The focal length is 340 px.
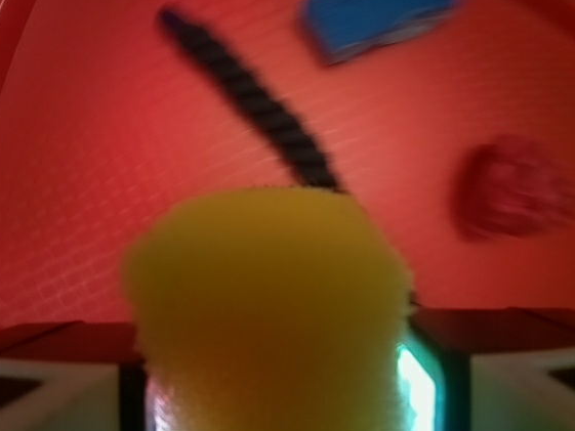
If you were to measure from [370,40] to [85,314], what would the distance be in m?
0.218

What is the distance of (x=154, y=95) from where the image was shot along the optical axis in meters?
0.181

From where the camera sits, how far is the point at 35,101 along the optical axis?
6.86 inches

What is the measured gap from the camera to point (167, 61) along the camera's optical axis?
0.180 metres

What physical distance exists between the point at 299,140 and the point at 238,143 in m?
0.034

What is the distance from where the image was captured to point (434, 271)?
0.198 m

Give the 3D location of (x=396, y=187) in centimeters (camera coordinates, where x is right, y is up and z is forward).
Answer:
(6.2, 1.6, 19.5)

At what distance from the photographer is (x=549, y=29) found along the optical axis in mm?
195

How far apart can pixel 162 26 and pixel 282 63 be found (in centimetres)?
6.8

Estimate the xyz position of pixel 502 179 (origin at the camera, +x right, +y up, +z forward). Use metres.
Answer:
(0.108, 0.018, 0.167)

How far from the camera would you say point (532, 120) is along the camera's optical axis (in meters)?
0.198

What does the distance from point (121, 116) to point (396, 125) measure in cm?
15.3

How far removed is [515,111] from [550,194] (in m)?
0.064

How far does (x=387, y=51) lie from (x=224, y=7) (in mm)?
93

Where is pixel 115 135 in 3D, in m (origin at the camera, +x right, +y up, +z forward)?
(-0.094, 0.044, 0.181)

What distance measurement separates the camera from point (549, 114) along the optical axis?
0.653ft

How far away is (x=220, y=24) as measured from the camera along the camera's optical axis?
0.180 m

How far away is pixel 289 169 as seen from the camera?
0.189 m
